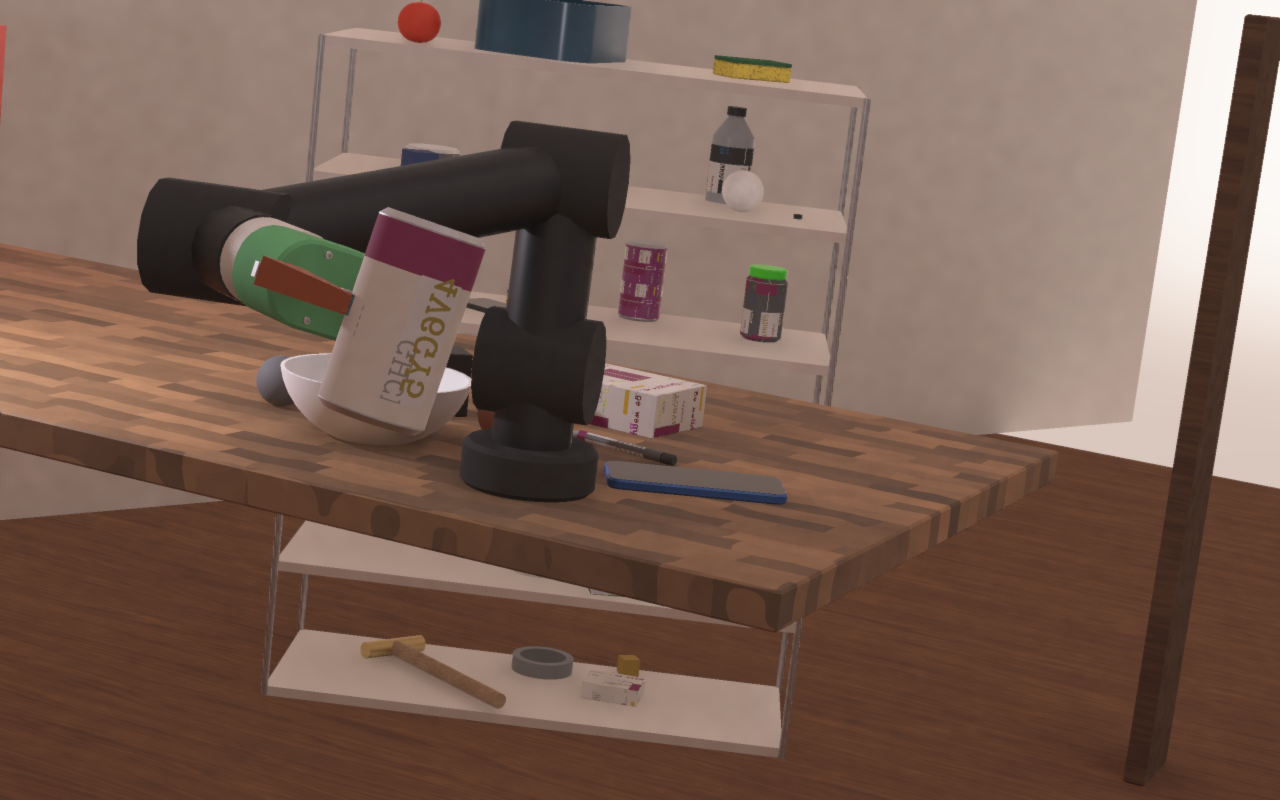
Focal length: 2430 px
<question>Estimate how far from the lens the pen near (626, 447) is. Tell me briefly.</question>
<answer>2.03 meters or so.</answer>
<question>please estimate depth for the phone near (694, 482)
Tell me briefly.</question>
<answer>Roughly 1.91 meters.</answer>
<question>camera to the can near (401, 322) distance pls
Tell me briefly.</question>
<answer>Looks like 1.40 meters.</answer>
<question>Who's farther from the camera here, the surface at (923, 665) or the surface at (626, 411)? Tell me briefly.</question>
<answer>the surface at (923, 665)</answer>
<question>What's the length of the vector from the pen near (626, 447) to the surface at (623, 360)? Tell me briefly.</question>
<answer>~3.53 meters</answer>
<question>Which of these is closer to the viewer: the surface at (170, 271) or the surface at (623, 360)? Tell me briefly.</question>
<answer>the surface at (170, 271)</answer>
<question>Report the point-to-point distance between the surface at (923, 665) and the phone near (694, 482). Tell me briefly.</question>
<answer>Somewhere around 2.46 meters.</answer>
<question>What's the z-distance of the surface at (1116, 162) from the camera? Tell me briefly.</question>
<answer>Close to 6.67 meters.</answer>
